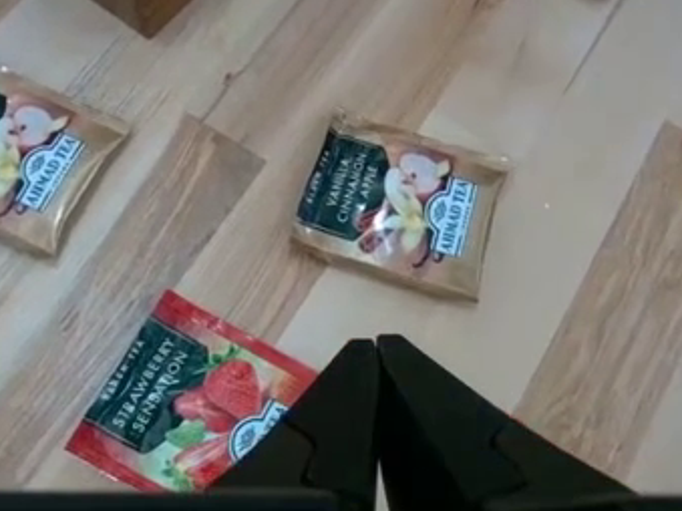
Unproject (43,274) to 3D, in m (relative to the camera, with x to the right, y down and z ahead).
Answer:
(-0.112, 0.007, 0.241)

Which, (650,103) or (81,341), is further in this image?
(650,103)

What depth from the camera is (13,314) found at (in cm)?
23.6

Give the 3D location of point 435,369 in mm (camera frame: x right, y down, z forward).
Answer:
(13, 16, 92)

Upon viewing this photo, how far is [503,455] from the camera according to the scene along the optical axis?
2.61 inches

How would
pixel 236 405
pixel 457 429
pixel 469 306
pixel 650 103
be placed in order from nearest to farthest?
pixel 457 429
pixel 236 405
pixel 469 306
pixel 650 103

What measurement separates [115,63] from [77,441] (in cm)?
15.3

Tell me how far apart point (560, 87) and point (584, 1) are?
4.9cm

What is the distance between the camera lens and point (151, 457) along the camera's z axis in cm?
22.3

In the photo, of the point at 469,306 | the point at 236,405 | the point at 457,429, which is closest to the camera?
the point at 457,429

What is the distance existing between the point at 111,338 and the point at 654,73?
10.15 inches

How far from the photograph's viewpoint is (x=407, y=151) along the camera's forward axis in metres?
0.267

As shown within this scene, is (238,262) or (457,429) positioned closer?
(457,429)

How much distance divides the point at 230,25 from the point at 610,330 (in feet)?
0.663

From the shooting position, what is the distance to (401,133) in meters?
0.271

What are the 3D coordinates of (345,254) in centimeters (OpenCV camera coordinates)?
(0.1, 0.0, 25.2)

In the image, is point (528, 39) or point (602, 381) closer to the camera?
point (602, 381)

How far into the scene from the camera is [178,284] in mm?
245

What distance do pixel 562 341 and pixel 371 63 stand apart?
14.0 cm

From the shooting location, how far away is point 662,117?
28.8 centimetres

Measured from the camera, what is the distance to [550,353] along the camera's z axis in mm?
251

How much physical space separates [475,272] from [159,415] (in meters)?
0.129

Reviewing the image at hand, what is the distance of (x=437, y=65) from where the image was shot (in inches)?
11.24
